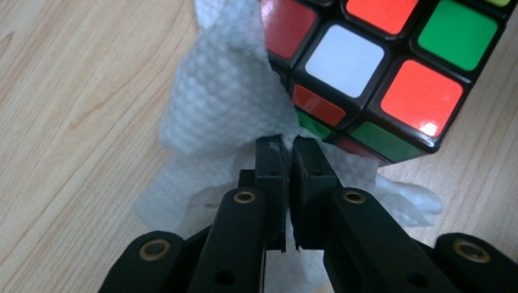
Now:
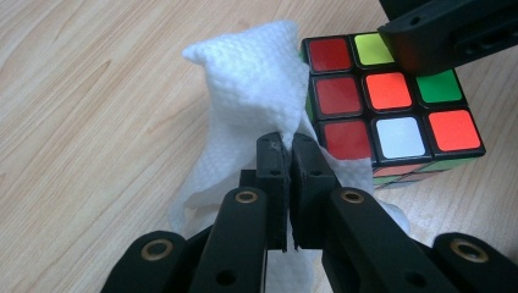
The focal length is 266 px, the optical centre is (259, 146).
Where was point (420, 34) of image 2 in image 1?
moved
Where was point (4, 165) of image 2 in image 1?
out of view
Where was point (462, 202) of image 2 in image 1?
[470, 191]
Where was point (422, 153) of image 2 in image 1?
moved
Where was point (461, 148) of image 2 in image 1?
moved
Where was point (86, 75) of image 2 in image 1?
out of view
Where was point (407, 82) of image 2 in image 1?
moved
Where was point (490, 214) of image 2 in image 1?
[505, 204]
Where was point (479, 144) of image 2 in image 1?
moved
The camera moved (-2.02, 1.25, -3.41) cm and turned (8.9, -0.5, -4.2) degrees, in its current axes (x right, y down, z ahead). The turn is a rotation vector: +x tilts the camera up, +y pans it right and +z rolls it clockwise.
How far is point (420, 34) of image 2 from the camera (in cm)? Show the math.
In image 1: it moved, so can't triangulate
Estimated depth: about 8.1 cm
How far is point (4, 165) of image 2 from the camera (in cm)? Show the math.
In image 1: out of view, so can't triangulate
Estimated depth: about 15.6 cm
